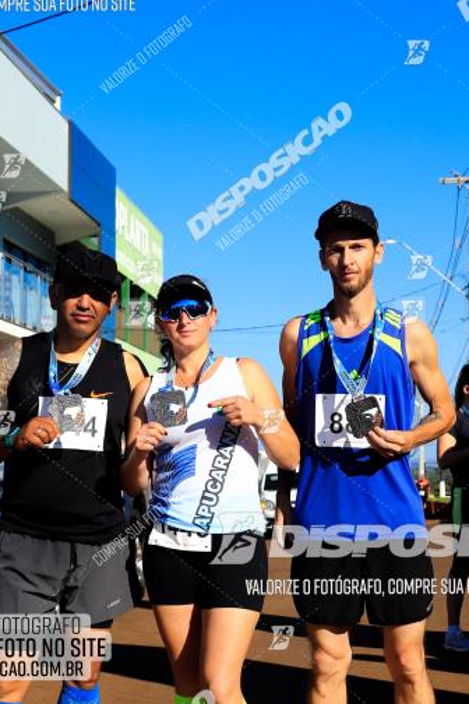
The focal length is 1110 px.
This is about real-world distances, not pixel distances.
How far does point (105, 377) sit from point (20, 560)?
0.73 meters

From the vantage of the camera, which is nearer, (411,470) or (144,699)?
(411,470)

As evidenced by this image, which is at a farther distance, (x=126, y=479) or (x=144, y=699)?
(x=144, y=699)

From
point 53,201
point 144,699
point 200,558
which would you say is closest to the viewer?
point 200,558

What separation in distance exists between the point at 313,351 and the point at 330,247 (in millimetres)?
388

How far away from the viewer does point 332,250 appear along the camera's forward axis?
13.5 feet

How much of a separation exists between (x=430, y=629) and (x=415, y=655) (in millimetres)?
6061

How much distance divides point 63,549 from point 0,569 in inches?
9.1

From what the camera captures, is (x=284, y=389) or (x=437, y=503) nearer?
(x=284, y=389)

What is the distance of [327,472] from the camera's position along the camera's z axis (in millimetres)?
4022

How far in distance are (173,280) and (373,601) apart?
1346 mm

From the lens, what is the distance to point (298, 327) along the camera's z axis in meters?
4.20

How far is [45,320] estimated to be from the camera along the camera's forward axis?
1082 inches

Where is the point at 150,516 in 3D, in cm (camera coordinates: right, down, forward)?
(-31, 60, 403)

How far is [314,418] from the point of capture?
4.05 metres

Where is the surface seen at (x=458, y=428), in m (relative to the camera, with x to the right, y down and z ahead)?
(1.65, 0.56, 8.21)

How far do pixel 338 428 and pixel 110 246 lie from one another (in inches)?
1202

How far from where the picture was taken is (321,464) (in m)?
4.04

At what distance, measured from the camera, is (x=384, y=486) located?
4005mm

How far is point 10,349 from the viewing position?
4.12m

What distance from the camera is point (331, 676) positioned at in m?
4.00

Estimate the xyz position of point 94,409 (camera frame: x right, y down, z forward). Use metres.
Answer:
(-0.51, 0.21, 4.03)

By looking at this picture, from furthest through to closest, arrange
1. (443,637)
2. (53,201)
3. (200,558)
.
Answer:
(53,201) > (443,637) > (200,558)
